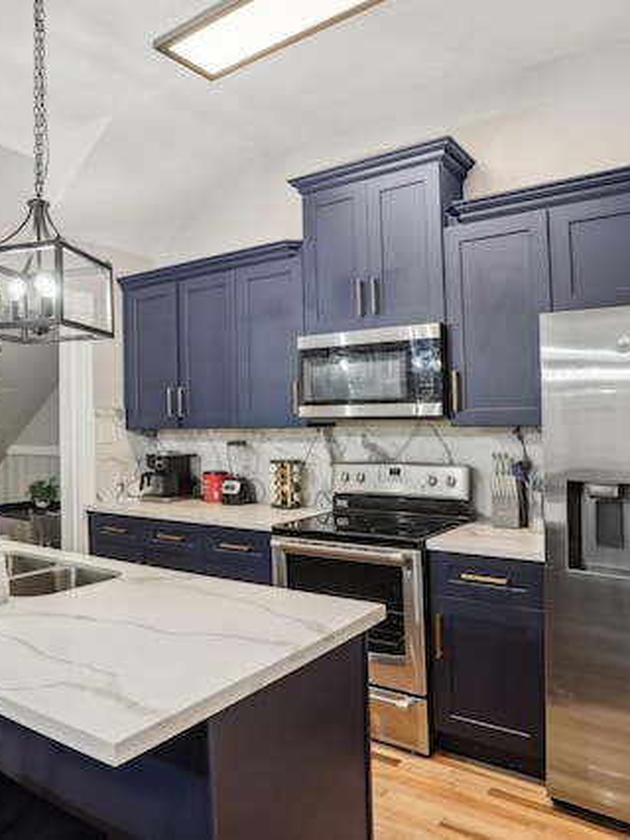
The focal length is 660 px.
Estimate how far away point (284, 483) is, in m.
3.66
